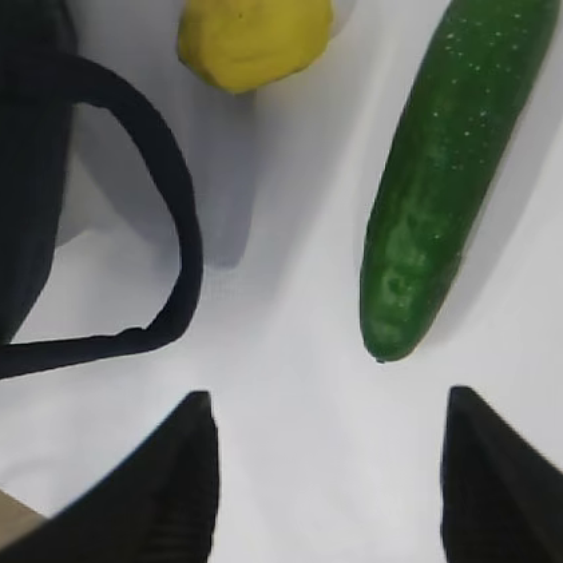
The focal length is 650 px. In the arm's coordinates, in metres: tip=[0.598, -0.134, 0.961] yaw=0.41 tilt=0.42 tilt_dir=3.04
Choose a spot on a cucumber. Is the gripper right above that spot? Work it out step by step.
Cucumber: at (490, 46)
Going straight down, the gripper lands at: (469, 268)
Offset right in the picture: about 0.008 m
Offset up in the picture: about 0.085 m
Picture right, in the arm's axes = (cos(yaw), sin(yaw)) = (cos(0.41), sin(0.41)) = (0.917, 0.399)
Picture up, in the arm's axes = (-sin(yaw), cos(yaw)) = (-0.399, 0.917)
Move = offset right * picture right + offset up * picture up = 0.008 * (0.917, 0.399) + 0.085 * (-0.399, 0.917) = (-0.027, 0.081) m
Goal = tip + move = (0.598, -0.134) + (-0.027, 0.081) = (0.571, -0.053) m
Distance to move = sqrt((-0.027)^2 + 0.081^2) = 0.085 m
Lined up (within 0.02 m)? 0.085 >= 0.02, so no
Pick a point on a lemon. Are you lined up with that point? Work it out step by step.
Lemon: at (242, 46)
Going straight down, the gripper lands at: (469, 268)
Offset right in the picture: about -0.085 m
Offset up in the picture: about 0.089 m
Picture right, in the arm's axes = (cos(yaw), sin(yaw)) = (cos(0.41), sin(0.41)) = (0.917, 0.399)
Picture up, in the arm's axes = (-sin(yaw), cos(yaw)) = (-0.399, 0.917)
Move = offset right * picture right + offset up * picture up = -0.085 * (0.917, 0.399) + 0.089 * (-0.399, 0.917) = (-0.113, 0.048) m
Goal = tip + move = (0.598, -0.134) + (-0.113, 0.048) = (0.485, -0.086) m
Distance to move = sqrt((-0.113)^2 + 0.048^2) = 0.123 m
Lined up (within 0.02 m)? 0.123 >= 0.02, so no
